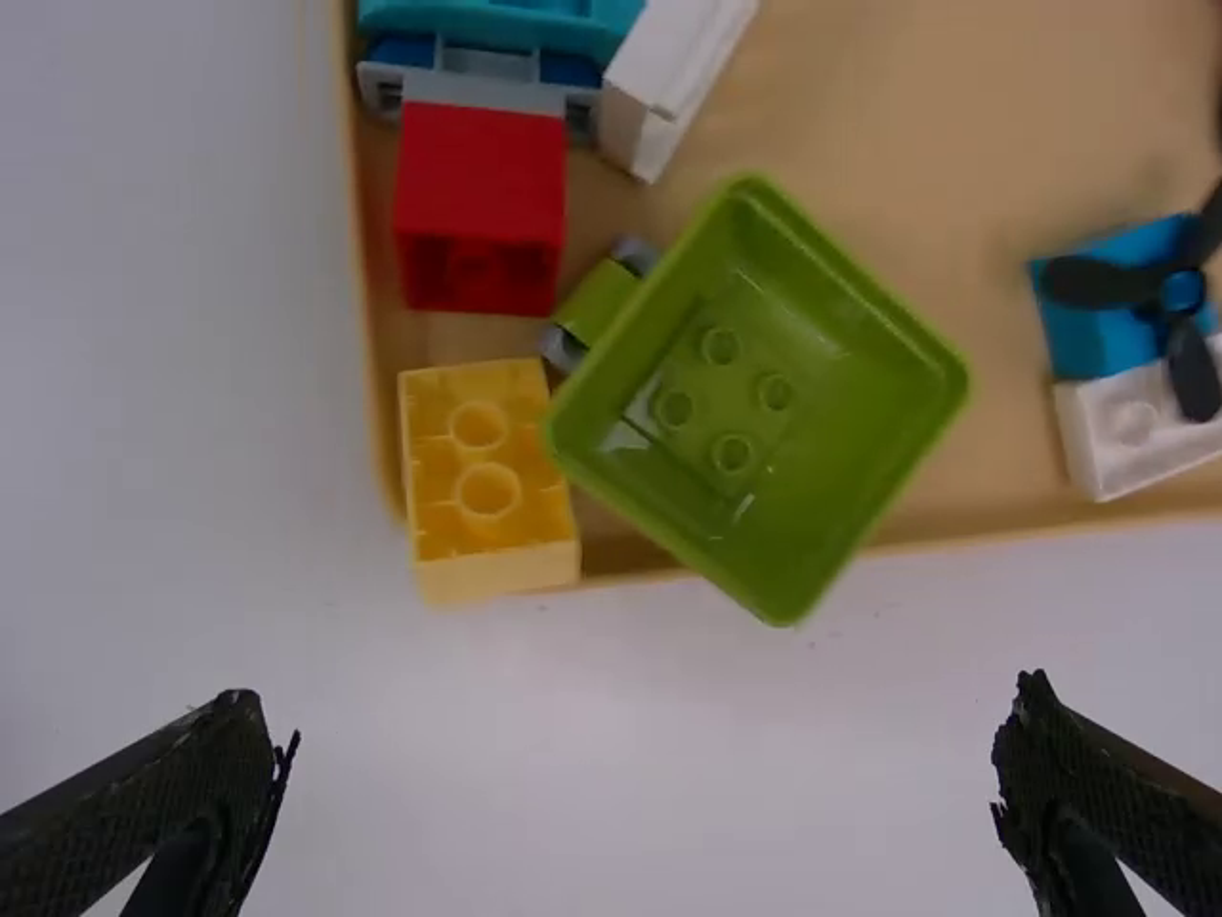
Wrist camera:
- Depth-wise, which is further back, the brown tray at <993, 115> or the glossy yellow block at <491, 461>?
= brown tray
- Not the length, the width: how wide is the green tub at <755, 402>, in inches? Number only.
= 2.5
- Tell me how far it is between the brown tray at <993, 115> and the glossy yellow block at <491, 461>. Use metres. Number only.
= 0.155
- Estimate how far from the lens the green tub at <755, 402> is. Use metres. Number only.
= 0.165
